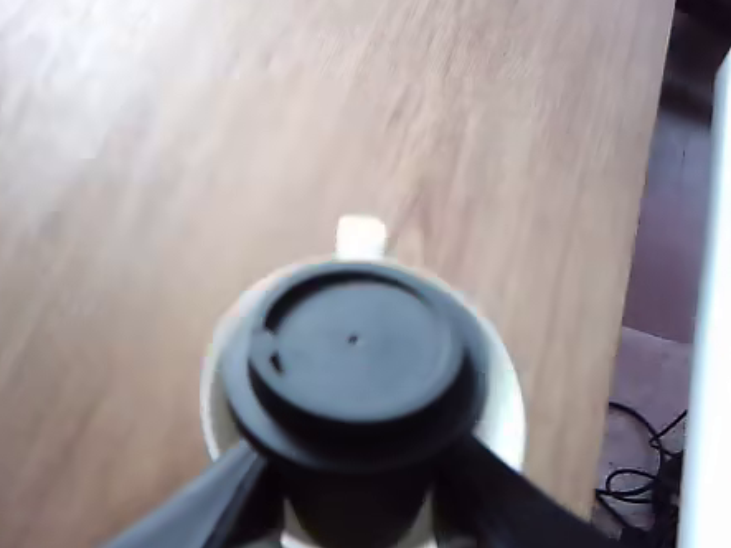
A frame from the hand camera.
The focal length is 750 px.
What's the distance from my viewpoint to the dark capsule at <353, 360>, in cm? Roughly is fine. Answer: 10
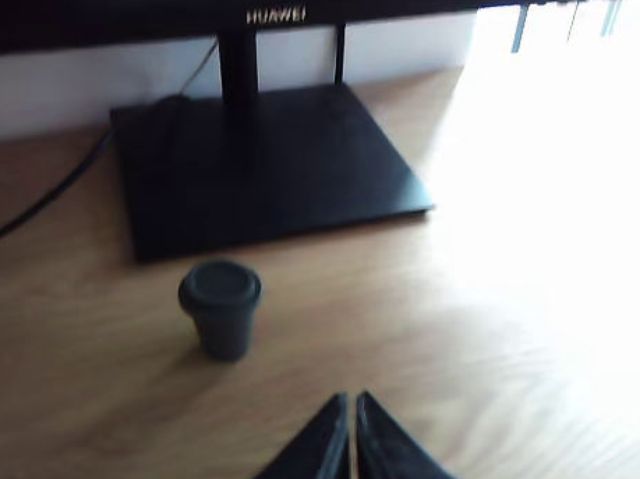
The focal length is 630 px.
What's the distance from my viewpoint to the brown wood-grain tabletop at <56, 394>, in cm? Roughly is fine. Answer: 28
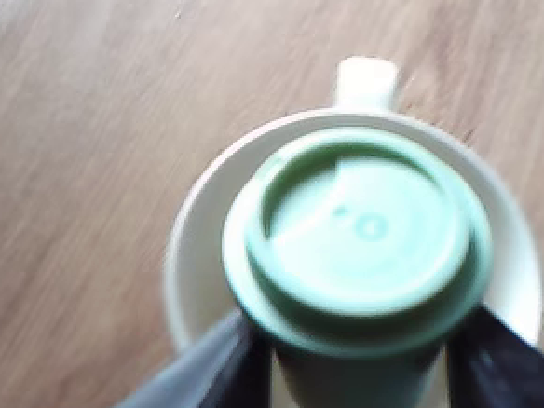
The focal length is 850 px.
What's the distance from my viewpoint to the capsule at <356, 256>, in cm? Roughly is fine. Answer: 10
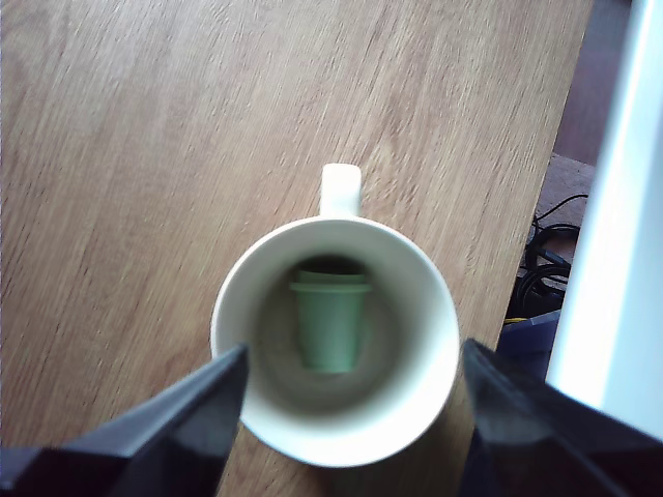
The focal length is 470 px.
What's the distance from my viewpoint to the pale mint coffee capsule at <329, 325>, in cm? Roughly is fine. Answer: 20
